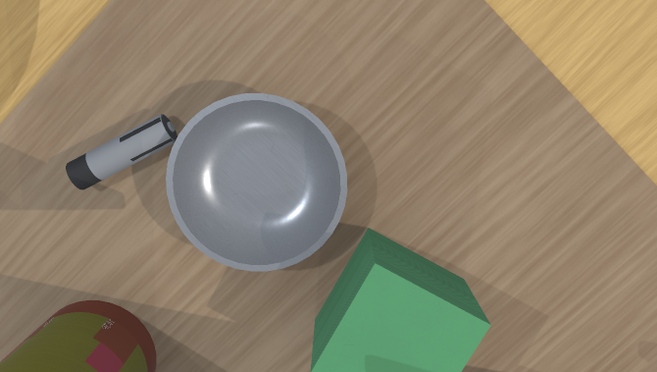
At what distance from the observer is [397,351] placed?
25.2 cm

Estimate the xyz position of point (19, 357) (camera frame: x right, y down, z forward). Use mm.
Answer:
(-123, 68, 249)

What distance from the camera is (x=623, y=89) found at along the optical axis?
28.5cm

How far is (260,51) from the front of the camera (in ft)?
0.925

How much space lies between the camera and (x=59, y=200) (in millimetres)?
297

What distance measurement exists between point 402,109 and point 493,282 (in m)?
0.095

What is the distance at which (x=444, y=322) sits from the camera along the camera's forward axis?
250 mm

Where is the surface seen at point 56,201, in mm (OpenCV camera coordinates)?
(-130, 7, 297)

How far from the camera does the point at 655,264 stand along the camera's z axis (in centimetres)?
29.9

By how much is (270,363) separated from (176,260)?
70 mm

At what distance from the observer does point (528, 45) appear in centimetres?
28.1

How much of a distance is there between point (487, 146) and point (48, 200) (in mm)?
209

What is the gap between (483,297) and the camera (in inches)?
11.96

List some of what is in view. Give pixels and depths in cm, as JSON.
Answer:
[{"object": "battery", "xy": [122, 152], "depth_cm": 27.7}, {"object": "bowl", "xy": [256, 182], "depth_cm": 29.0}, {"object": "block", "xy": [396, 329], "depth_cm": 25.0}]

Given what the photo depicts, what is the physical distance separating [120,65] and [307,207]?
10.8 cm
